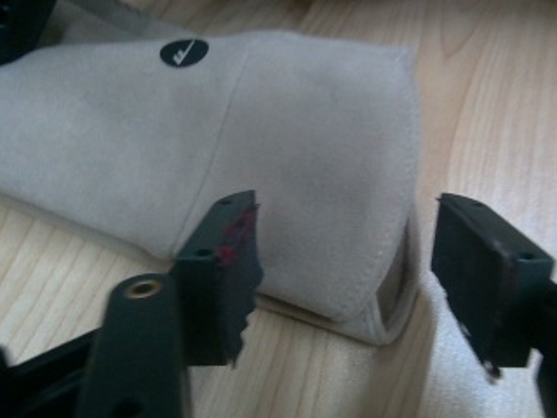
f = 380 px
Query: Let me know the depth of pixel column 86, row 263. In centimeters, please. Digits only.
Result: 12.3
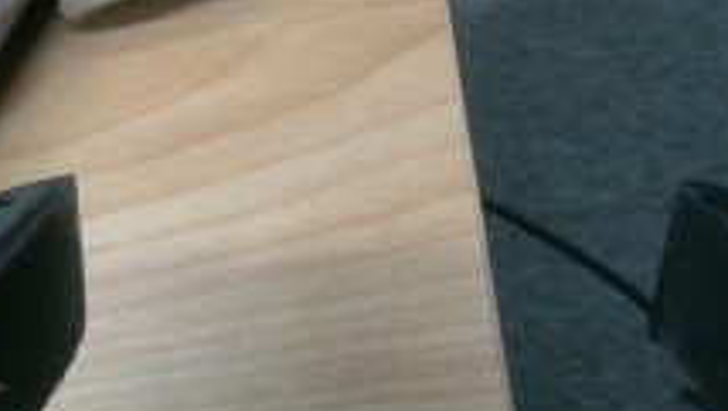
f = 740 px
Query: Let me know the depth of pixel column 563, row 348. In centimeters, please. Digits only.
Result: 77.5
